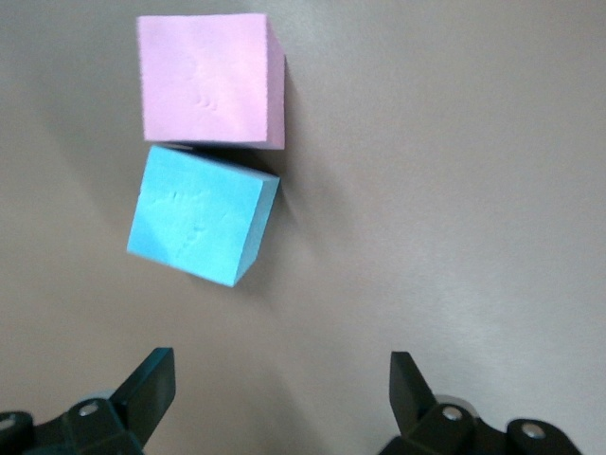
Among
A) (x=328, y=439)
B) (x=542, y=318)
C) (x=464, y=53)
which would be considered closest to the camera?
(x=464, y=53)

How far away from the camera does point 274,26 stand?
22.7cm

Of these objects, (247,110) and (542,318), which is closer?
(247,110)

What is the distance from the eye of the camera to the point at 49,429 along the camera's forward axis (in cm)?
10.2

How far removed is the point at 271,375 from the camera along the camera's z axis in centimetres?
26.6

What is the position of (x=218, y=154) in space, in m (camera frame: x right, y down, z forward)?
(-0.058, -0.050, 0.242)

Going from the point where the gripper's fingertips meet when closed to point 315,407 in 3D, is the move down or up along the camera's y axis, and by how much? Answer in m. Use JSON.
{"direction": "down", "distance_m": 0.066}

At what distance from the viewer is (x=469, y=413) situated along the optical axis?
10.5 centimetres

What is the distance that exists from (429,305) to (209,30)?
20.9 centimetres

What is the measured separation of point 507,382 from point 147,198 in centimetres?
26.1

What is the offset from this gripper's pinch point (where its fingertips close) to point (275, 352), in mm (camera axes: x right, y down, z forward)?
(-12, 24, 98)

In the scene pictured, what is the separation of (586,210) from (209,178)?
0.231 metres

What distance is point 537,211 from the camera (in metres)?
0.233

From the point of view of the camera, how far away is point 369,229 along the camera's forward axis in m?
0.243

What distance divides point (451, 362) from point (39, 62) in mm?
345

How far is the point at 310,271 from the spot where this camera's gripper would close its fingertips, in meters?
0.094

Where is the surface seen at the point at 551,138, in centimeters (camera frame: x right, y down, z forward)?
(15.2, -5.7, 22.5)

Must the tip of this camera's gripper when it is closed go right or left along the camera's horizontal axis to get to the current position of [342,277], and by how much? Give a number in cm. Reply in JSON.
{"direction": "right", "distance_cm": 3.5}

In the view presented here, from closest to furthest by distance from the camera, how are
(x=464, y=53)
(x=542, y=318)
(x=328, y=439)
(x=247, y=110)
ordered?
(x=247, y=110) < (x=464, y=53) < (x=542, y=318) < (x=328, y=439)

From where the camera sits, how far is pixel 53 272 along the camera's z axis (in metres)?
0.266

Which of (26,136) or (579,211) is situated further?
(26,136)

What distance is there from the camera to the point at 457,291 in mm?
245

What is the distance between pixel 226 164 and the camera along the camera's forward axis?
207 millimetres

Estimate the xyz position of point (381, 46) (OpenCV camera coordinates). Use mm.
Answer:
(46, -113, 224)

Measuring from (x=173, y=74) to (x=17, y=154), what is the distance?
157mm

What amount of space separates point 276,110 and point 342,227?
0.286 feet
